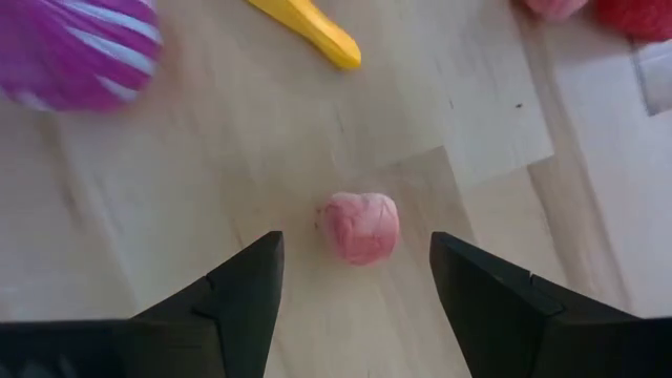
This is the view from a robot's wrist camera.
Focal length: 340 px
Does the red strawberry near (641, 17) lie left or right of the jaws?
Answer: Right.
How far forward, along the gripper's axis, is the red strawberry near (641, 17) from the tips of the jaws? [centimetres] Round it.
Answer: 5 centimeters.
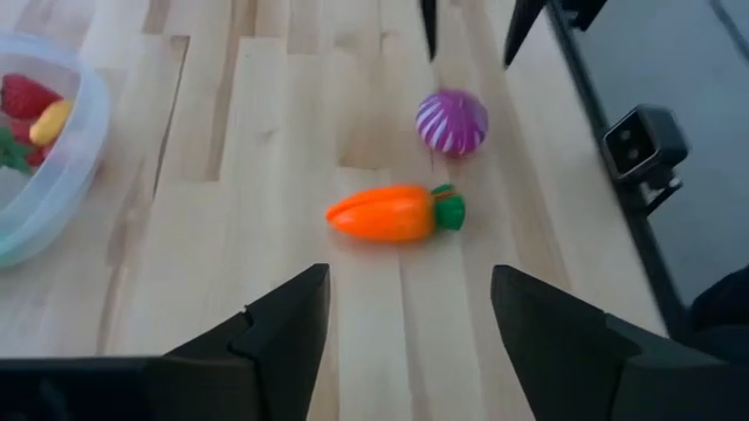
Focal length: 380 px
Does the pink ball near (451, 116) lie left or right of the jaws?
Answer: Right.
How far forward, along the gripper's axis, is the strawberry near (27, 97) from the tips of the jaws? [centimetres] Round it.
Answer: 18 centimeters.
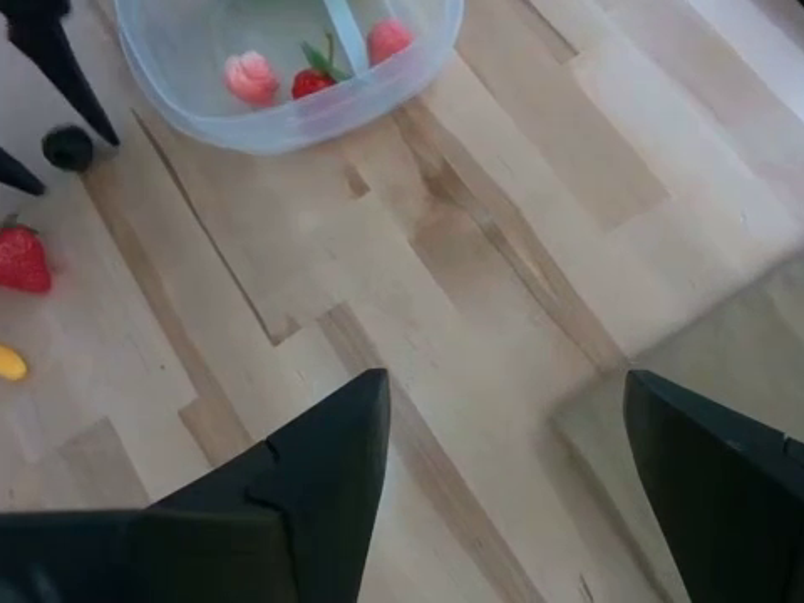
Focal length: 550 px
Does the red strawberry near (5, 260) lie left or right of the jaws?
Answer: Left.
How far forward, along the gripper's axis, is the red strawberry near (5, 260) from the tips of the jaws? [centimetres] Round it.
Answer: 16 centimeters.
